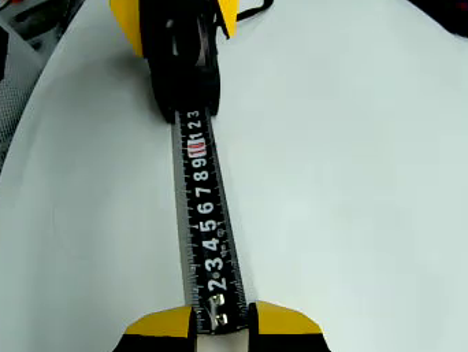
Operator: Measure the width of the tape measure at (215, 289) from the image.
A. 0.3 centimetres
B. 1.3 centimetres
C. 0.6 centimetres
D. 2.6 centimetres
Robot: D. 2.6 centimetres
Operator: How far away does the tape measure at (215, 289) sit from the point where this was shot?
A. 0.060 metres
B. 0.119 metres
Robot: B. 0.119 metres
